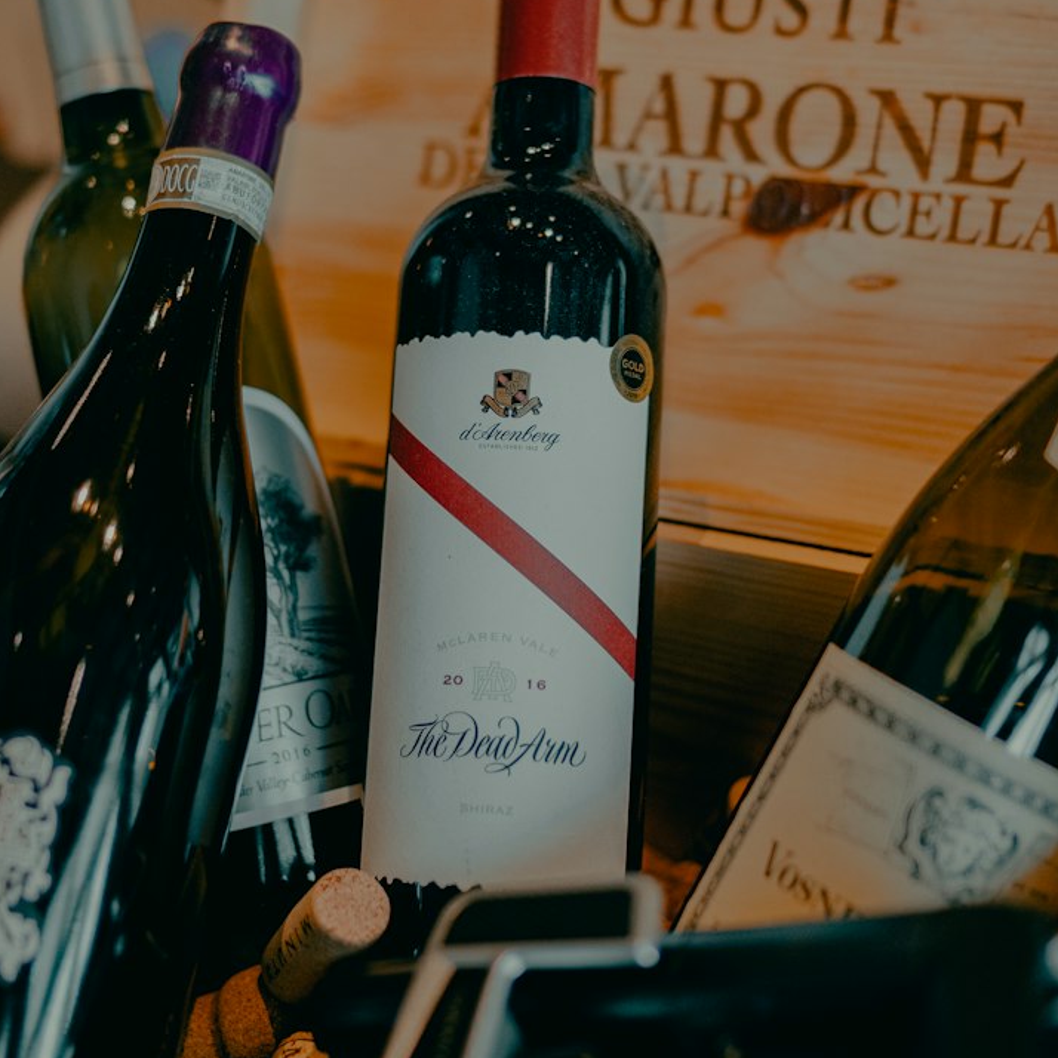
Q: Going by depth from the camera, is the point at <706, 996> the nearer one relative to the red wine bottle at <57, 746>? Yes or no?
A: yes
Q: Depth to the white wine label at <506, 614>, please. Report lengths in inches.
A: roughly 17.2 inches
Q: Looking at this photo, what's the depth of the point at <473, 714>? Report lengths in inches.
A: roughly 17.2 inches
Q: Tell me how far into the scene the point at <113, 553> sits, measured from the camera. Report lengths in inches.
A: roughly 17.8 inches
